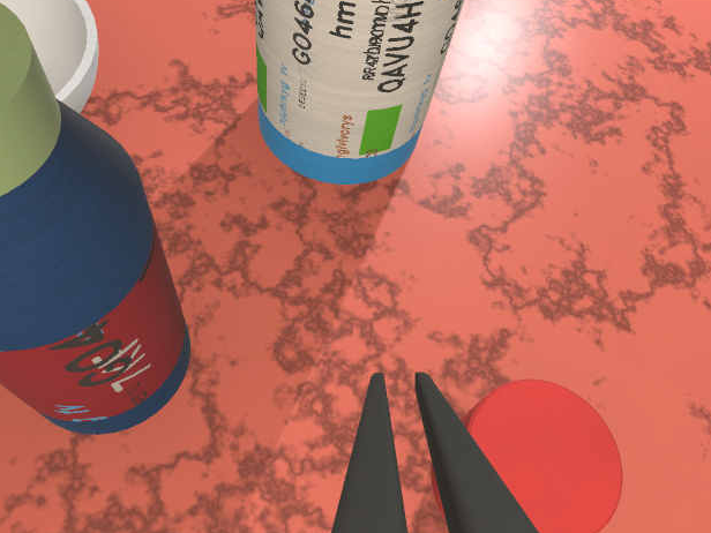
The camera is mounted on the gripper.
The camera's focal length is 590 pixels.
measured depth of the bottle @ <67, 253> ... 9.5 cm.
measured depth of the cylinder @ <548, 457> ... 14.0 cm.
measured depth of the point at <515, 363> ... 18.9 cm.
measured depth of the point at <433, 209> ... 21.3 cm.
